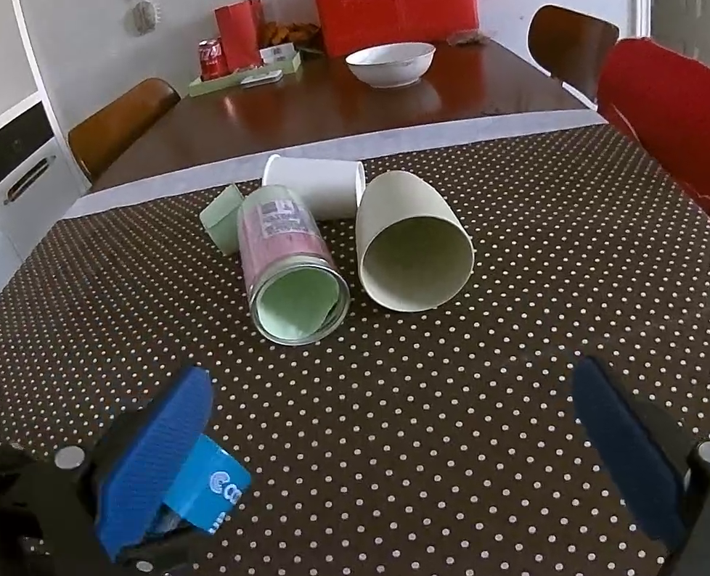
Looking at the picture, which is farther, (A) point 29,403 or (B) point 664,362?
(A) point 29,403

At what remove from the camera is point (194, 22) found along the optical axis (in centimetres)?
115.1

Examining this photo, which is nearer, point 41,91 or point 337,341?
point 337,341

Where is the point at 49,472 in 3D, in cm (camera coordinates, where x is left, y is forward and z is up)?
(6.0, 6.7, -3.8)

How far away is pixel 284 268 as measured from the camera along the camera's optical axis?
28.9cm

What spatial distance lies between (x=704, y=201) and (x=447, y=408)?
45.4 cm

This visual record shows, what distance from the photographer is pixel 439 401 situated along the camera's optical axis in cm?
26.7

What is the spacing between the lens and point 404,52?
805 millimetres

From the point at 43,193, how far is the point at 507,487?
1664mm

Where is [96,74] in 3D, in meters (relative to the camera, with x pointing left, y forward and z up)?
(0.927, 1.241, 0.707)

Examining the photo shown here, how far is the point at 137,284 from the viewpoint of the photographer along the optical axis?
42.5 centimetres

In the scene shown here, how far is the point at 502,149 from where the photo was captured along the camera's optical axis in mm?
493

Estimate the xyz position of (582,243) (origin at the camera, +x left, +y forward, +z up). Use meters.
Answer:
(-0.192, 0.342, 0.034)

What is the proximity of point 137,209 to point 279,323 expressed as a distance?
37.7 cm

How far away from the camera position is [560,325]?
287 mm

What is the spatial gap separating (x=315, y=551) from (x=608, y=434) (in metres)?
0.181

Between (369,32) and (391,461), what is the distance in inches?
42.20

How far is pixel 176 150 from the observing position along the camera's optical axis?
721mm

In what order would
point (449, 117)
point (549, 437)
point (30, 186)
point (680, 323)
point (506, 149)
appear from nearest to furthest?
point (549, 437) < point (680, 323) < point (506, 149) < point (449, 117) < point (30, 186)

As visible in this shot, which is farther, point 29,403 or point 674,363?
point 29,403

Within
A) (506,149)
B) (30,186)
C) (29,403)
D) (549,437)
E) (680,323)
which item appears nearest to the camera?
(549,437)

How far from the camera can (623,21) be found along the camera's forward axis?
1.089m

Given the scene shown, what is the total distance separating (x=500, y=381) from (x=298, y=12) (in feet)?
4.149
